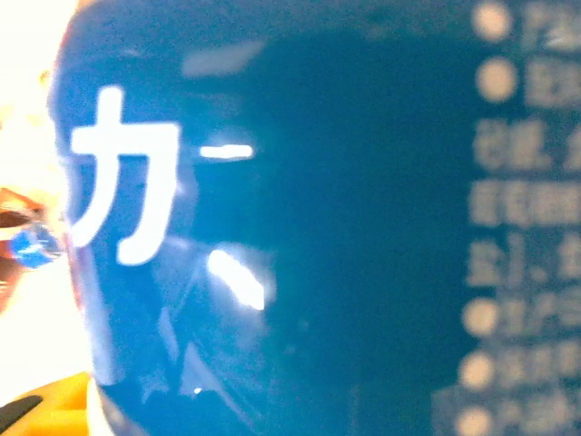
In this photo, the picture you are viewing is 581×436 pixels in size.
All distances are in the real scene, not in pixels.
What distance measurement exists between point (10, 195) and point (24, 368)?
13.0 centimetres

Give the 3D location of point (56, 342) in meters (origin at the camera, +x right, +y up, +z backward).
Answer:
(-0.180, -0.095, -0.267)

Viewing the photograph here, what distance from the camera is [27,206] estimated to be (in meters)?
0.27

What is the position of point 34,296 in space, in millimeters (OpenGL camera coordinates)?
(-204, -62, -276)

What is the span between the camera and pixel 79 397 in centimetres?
6.2

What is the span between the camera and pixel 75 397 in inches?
2.45

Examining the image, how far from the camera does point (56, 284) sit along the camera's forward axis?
27.8 cm

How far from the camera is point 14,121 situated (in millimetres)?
315

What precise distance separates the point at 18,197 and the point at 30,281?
0.221 feet

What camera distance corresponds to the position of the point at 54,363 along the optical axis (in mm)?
264

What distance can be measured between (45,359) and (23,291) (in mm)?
57

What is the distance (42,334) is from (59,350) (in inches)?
0.76

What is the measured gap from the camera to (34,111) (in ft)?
1.04

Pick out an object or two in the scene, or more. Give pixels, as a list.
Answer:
- blue-labelled bottle [300, 228]

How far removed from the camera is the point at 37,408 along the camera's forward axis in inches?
2.30
